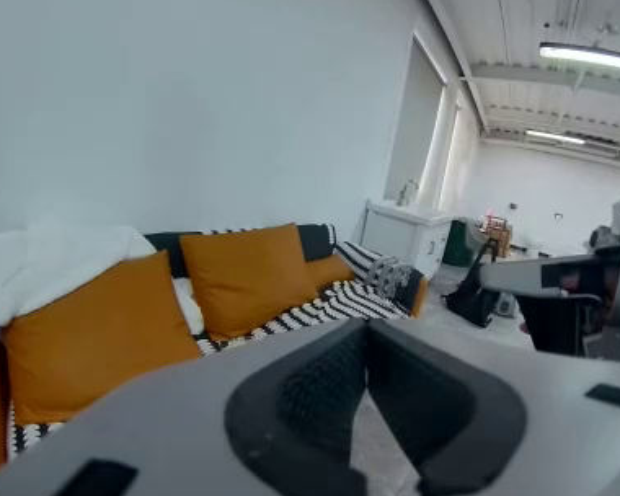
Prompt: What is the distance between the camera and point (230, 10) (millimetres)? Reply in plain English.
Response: Looking through the camera, point (230, 10) is about 689 millimetres away.

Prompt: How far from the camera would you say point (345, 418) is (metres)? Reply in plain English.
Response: The camera sees point (345, 418) at a depth of 0.100 metres.

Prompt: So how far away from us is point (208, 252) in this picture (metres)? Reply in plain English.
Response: The range from the camera to point (208, 252) is 0.895 metres.

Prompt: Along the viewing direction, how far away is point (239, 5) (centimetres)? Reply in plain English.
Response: The distance from the camera to point (239, 5) is 69.5 centimetres.

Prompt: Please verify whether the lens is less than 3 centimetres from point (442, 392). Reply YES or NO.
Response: NO

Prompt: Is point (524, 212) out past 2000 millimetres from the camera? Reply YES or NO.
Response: YES

